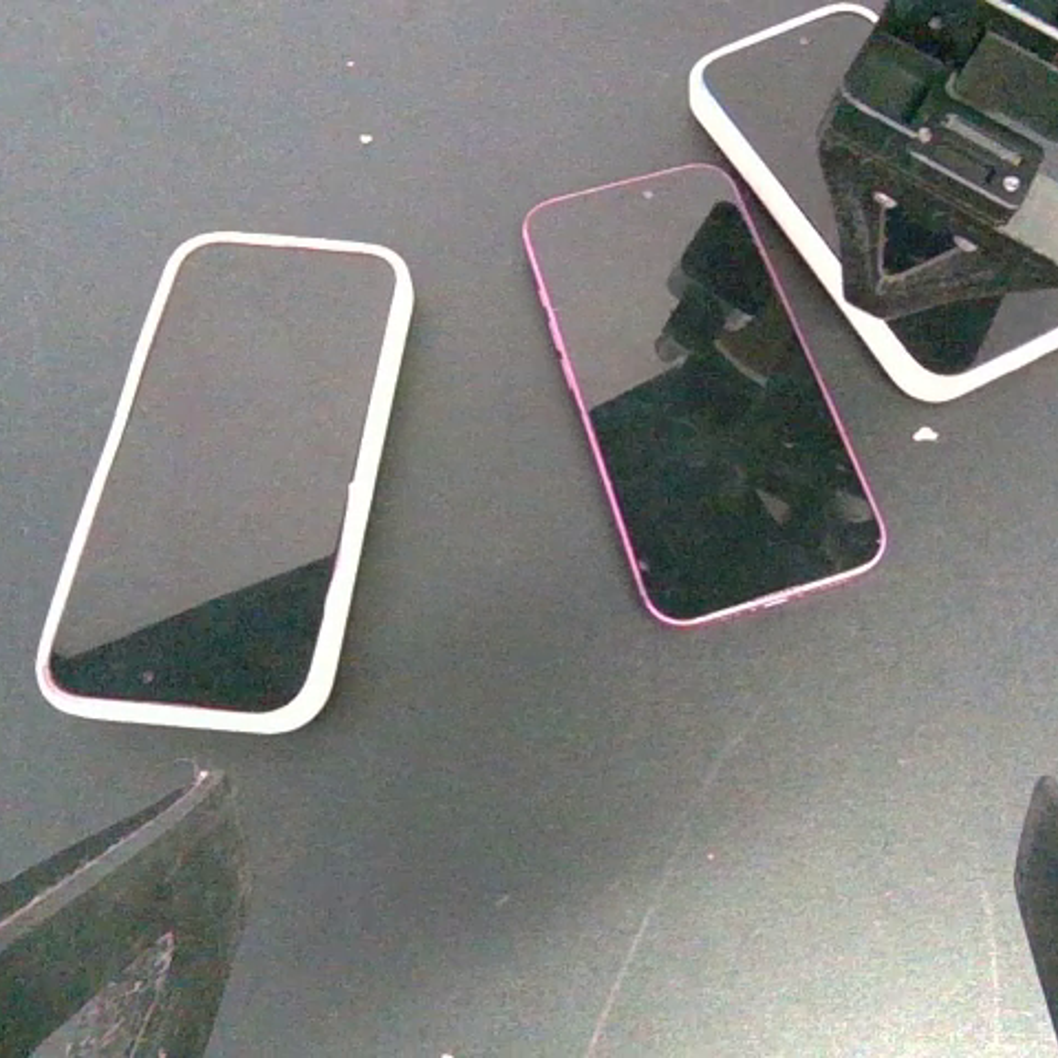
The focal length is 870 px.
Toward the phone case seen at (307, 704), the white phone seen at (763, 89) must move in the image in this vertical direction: down.
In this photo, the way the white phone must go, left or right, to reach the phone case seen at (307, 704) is left.
